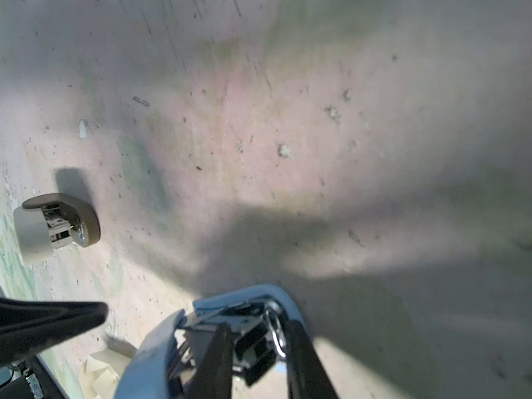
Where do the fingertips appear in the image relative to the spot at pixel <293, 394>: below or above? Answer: Above
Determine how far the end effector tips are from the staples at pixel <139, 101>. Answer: Around 4.1 inches
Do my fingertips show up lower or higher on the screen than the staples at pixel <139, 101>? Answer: Lower
